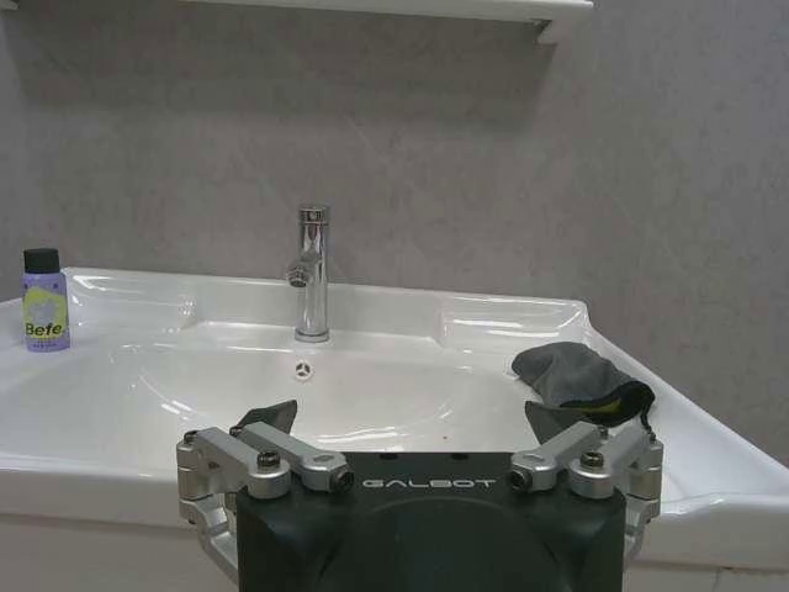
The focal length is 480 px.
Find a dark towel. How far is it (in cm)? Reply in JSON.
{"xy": [577, 374], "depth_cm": 49.6}
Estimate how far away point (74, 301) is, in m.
0.707
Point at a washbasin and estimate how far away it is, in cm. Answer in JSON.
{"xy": [74, 444], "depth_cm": 50.2}
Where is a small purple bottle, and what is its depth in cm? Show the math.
Location: (44, 316)
Opposite edges: (41, 248), (48, 351)
Size in the image = √((48 − 41)² + (351 − 248)²) = 103 px
Actual size ≈ 12.5 cm
Depth = focal length × actual size / size in the image = 480 × 12.5 / 103 = 58.3 cm
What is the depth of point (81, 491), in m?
0.313
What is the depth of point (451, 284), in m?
0.748
